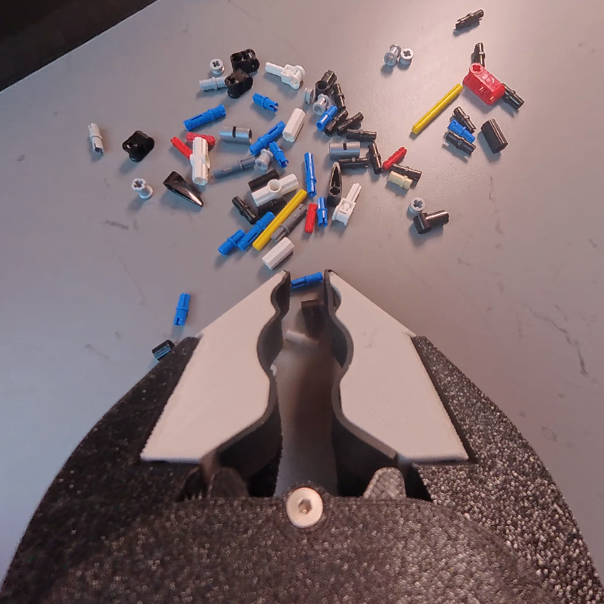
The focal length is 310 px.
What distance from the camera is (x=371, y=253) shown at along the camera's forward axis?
15.7 centimetres

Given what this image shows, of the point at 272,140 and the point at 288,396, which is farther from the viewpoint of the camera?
the point at 272,140

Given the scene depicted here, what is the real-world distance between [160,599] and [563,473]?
0.16m

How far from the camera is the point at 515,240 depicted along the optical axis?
15.4cm

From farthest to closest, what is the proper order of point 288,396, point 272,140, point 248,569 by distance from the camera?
point 272,140 → point 288,396 → point 248,569

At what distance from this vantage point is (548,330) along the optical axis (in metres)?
0.14

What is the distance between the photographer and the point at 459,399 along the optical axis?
74mm

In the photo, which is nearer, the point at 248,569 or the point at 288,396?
the point at 248,569

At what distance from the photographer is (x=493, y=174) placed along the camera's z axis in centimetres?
16.4

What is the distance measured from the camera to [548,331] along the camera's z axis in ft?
0.47

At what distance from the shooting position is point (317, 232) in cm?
16.1

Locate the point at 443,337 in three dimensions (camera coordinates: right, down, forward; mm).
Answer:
(67, 17, 145)

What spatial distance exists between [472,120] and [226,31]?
0.510ft

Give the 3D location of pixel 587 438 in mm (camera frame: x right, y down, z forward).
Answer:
(125, 60, 130)

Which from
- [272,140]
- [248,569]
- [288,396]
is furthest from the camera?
[272,140]

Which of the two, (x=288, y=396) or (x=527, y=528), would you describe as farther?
(x=288, y=396)

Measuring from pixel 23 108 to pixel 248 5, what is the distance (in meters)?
0.15

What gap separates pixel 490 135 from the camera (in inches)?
6.44

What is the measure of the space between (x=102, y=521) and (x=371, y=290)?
0.13 m

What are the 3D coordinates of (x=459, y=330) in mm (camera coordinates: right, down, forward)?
(75, 14, 145)

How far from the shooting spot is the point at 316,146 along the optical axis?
17.3cm

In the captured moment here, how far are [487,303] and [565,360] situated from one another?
0.139ft

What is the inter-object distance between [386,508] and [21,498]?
16.8 centimetres
